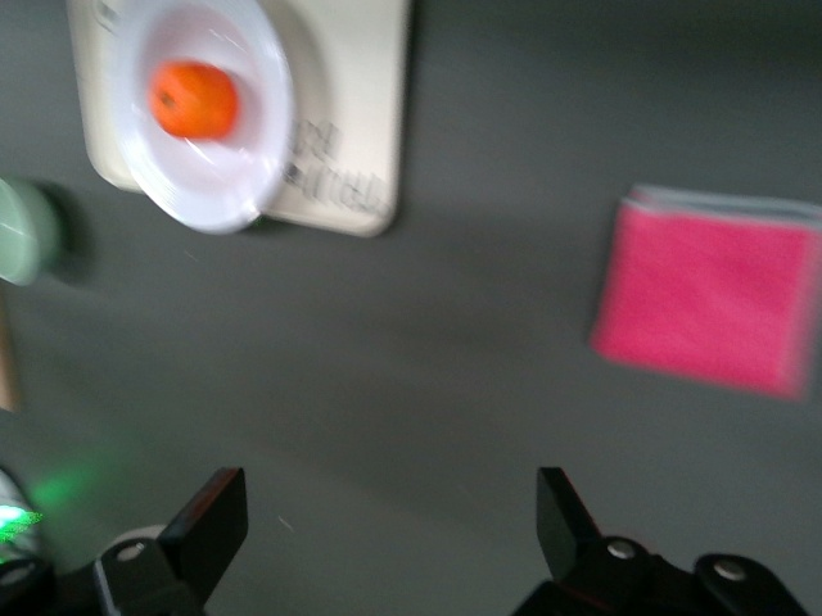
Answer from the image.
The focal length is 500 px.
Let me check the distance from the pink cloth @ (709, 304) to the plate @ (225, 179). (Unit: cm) 42.6cm.
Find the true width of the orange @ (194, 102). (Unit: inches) 3.0in.
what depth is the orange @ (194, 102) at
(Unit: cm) 41.8cm.
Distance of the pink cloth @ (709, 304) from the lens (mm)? 323mm.
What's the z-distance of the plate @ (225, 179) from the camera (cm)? 48.0cm.
